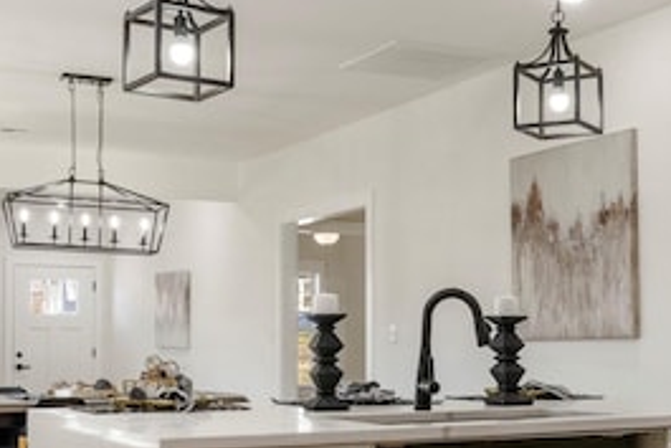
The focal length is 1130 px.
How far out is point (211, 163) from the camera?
30.0 feet

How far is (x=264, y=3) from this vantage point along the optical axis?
4914mm

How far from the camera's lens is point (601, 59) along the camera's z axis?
5.20m

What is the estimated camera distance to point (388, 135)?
703 centimetres

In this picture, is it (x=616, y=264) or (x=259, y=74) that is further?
(x=259, y=74)

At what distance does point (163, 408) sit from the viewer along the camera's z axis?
10.1ft

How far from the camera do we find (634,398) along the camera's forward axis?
4.85m

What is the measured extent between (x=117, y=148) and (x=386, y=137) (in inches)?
93.0

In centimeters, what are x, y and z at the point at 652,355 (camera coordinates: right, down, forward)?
(137, 57, 478)

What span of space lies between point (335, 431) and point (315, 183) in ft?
18.6

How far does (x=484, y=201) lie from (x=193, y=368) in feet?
16.6

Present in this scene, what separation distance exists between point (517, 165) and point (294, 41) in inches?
49.2

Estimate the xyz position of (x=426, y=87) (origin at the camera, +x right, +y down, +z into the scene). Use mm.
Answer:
(517, -763, 6436)

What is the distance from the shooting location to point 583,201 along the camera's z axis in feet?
17.1

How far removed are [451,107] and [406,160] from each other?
0.57 metres

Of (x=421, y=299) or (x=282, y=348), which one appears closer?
(x=421, y=299)

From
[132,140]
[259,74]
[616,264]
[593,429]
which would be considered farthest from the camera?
[132,140]

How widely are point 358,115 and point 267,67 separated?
1300 millimetres

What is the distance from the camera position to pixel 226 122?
24.7 ft

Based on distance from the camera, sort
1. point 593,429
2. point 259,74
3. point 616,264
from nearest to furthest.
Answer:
1. point 593,429
2. point 616,264
3. point 259,74

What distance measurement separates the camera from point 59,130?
782 centimetres

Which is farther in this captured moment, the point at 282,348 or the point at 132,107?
the point at 282,348

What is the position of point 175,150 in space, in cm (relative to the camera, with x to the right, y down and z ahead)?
(-119, -54, 871)
